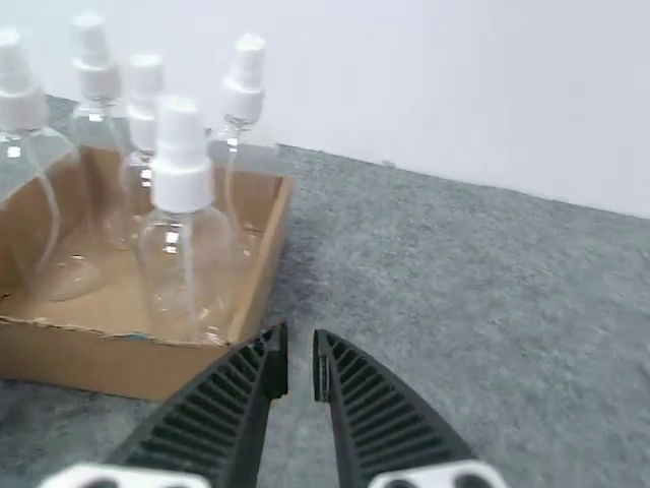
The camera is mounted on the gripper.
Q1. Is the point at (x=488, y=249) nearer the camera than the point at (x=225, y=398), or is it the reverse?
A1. the point at (x=225, y=398)

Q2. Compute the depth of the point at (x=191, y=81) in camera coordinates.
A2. 452 mm

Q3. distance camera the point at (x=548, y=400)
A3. 264 mm

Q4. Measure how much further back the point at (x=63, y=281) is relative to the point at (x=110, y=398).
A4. 50 mm

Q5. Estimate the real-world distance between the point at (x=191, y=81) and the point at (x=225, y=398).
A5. 420 mm

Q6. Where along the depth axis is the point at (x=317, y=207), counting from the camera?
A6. 383 mm

